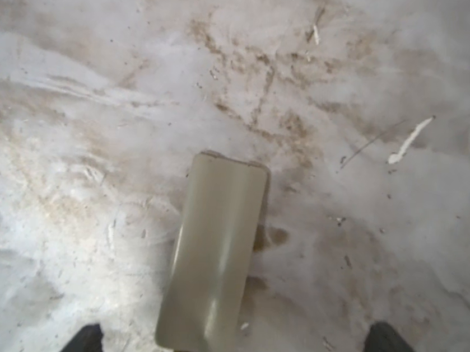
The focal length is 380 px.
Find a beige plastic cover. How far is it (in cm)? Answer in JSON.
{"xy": [227, 184], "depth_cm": 11.8}
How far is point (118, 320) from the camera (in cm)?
12.4
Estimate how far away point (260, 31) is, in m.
0.12
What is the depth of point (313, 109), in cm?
11.9
